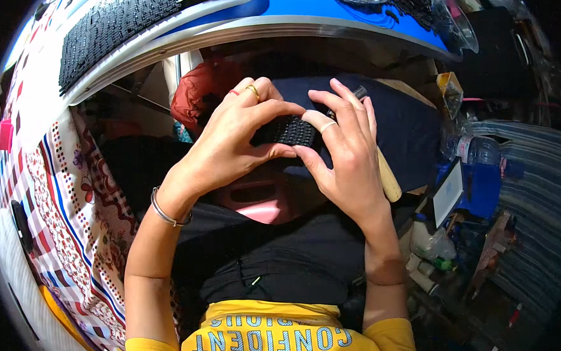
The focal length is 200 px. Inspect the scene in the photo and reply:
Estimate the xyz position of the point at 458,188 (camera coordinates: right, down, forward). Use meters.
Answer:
(0.911, 0.055, 0.695)

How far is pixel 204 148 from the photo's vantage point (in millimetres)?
169

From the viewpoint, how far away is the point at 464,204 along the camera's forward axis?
75.7 cm

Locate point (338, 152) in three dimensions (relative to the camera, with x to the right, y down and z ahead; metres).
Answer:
(0.055, -0.022, 0.180)

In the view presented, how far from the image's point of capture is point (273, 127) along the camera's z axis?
0.627ft

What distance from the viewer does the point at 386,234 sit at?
221 mm

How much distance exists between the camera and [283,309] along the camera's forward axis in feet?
0.856

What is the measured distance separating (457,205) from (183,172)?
1.215 m

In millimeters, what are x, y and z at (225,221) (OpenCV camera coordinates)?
(-128, 104, 429)

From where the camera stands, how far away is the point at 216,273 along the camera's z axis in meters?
0.345

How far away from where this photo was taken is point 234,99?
0.174 m

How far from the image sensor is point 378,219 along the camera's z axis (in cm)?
20.5

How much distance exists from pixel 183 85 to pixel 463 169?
1.273m

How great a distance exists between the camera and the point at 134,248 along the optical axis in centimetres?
19.9

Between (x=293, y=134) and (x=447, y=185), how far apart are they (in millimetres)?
906

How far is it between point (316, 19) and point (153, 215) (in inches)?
10.88
